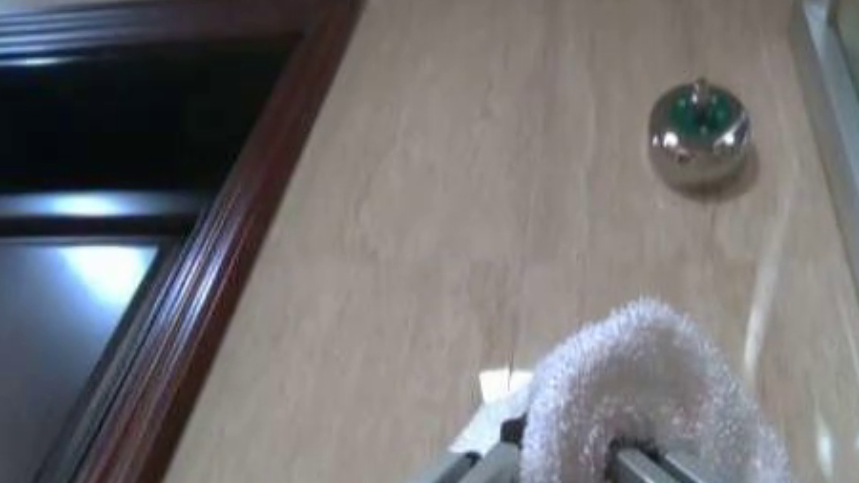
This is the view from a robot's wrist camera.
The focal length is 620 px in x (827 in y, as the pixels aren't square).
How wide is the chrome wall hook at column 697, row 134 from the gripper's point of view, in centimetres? I'd put it at 8.2 cm.
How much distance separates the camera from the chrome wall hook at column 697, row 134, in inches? It's about 20.4 in away.
